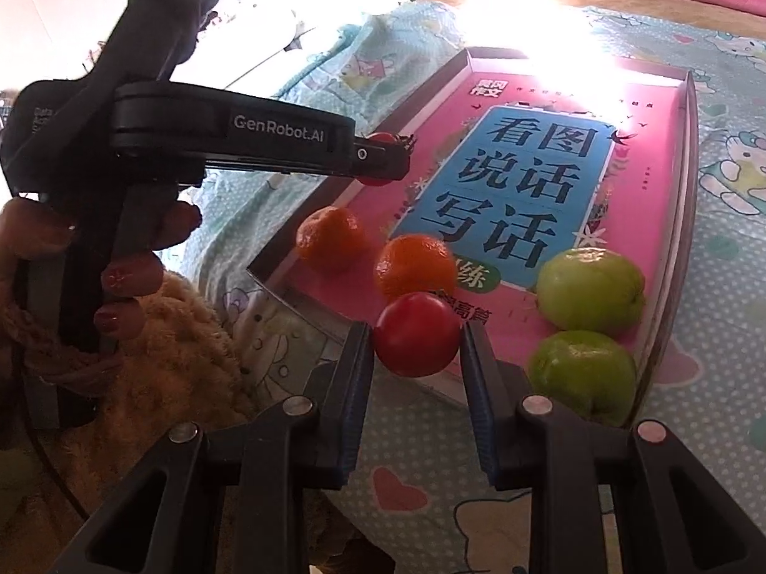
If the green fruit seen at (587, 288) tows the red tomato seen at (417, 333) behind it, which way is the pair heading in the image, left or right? right
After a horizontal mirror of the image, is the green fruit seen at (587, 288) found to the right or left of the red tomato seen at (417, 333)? left
